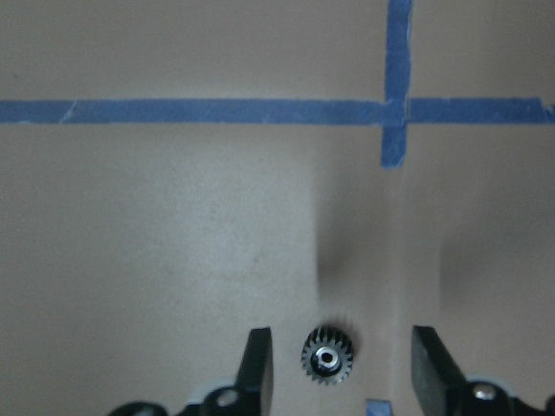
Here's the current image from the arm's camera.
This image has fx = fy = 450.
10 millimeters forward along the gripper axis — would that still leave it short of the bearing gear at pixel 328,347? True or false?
true
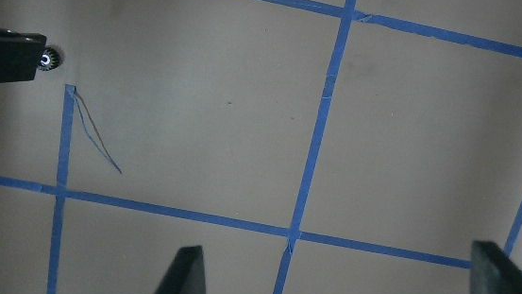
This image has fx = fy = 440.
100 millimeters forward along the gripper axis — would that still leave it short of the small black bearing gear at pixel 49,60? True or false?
true
